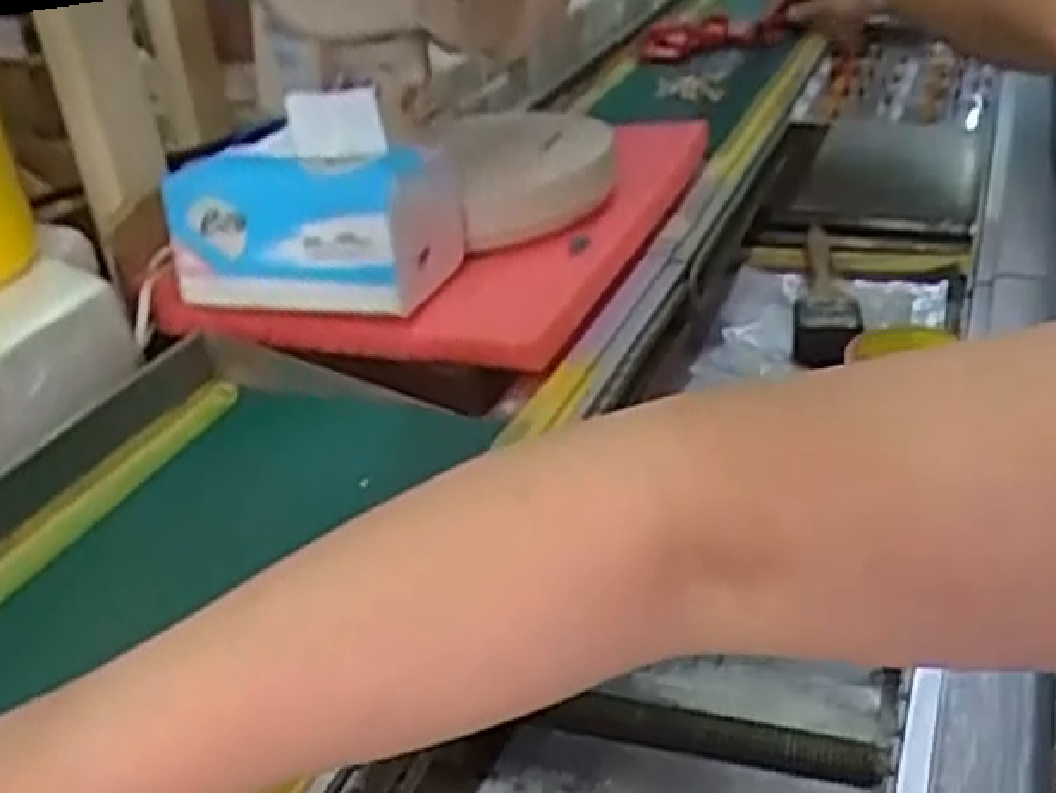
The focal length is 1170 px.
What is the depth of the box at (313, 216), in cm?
65.9
